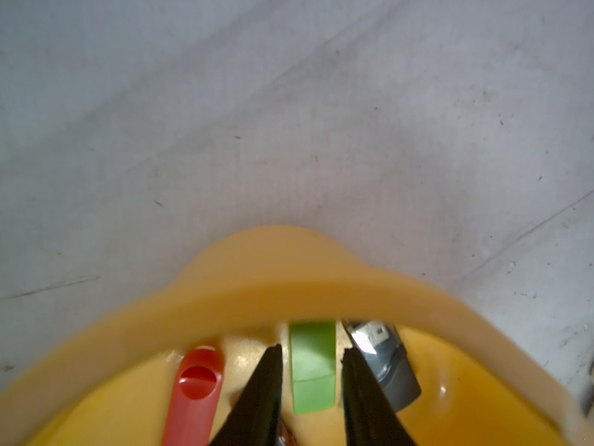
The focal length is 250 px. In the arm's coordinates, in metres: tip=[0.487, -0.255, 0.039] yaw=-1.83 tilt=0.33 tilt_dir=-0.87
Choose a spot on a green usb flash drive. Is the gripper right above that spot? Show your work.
Green usb flash drive: pixel (312, 367)
Going straight down, the gripper lands at: (317, 360)
Offset right in the image ~ -0.001 m
Offset up in the image ~ -0.002 m
Image right, in the arm's axes = (cos(yaw), sin(yaw)) = (cos(-1.83), sin(-1.83)) = (-0.256, -0.967)
Image up, in the arm's axes = (-sin(yaw), cos(yaw)) = (0.967, -0.256)
Move = offset right * image right + offset up * image up = -0.001 * (-0.256, -0.967) + (-0.002) * (0.967, -0.256) = (-0.002, 0.001) m
New position = tip + move = (0.487, -0.255) + (-0.002, 0.001) = (0.485, -0.254) m
Length of the move = sqrt((-0.002)**2 + 0.001**2) = 0.002 m
Lined up (within 0.02 m)? 0.002 < 0.02, so yes
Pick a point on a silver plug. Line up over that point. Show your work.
Silver plug: pixel (381, 358)
Going straight down, the gripper lands at: (317, 360)
Offset right in the image ~ 0.029 m
Offset up in the image ~ -0.008 m
Image right, in the arm's axes = (cos(yaw), sin(yaw)) = (cos(-1.83), sin(-1.83)) = (-0.256, -0.967)
Image up, in the arm's axes = (-sin(yaw), cos(yaw)) = (0.967, -0.256)
Move = offset right * image right + offset up * image up = 0.029 * (-0.256, -0.967) + (-0.008) * (0.967, -0.256) = (-0.015, -0.026) m
New position = tip + move = (0.487, -0.255) + (-0.015, -0.026) = (0.472, -0.281) m
Length of the move = sqrt((-0.015)**2 + (-0.026)**2) = 0.030 m
Lined up already (within 0.02 m)? 0.030 >= 0.02, so no
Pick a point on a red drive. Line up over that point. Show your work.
Red drive: pixel (197, 385)
Going straight down, the gripper lands at: (317, 360)
Offset right in the image ~ -0.045 m
Offset up in the image ~ -0.008 m
Image right, in the arm's axes = (cos(yaw), sin(yaw)) = (cos(-1.83), sin(-1.83)) = (-0.256, -0.967)
Image up, in the arm's axes = (-sin(yaw), cos(yaw)) = (0.967, -0.256)
Move = offset right * image right + offset up * image up = -0.045 * (-0.256, -0.967) + (-0.008) * (0.967, -0.256) = (0.004, 0.046) m
New position = tip + move = (0.487, -0.255) + (0.004, 0.046) = (0.491, -0.209) m
Length of the move = sqrt(0.004**2 + 0.046**2) = 0.046 m
Lined up already (within 0.02 m)? 0.046 >= 0.02, so no
